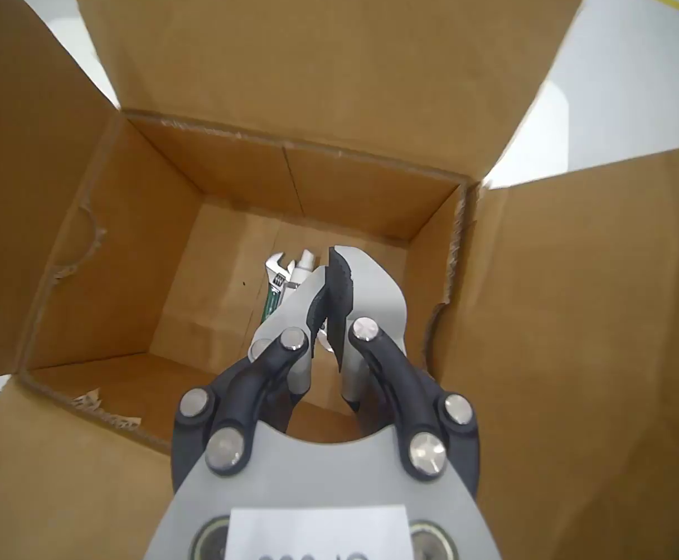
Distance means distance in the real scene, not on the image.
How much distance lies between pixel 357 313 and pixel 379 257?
0.25 metres

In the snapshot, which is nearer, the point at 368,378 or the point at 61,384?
the point at 368,378

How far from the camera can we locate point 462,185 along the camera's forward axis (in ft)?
0.63

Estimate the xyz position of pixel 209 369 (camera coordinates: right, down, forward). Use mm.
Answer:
(-160, 110, 323)

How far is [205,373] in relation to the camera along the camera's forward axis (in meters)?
0.32

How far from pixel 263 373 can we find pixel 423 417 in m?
0.04

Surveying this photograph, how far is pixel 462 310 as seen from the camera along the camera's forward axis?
0.577 ft

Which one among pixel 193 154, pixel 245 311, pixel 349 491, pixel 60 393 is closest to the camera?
pixel 349 491

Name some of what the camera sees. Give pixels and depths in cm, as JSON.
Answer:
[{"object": "wrench", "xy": [277, 273], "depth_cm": 33.3}]

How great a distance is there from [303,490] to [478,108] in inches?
7.63

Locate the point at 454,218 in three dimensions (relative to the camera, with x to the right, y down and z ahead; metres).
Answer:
(0.084, -0.045, 0.195)

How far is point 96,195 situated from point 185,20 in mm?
158

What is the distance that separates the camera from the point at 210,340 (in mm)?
328

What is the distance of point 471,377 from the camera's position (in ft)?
0.53

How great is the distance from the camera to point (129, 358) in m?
0.29

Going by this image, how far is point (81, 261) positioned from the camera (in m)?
0.21

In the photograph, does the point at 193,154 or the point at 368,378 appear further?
the point at 193,154

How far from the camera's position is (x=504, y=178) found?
0.38m
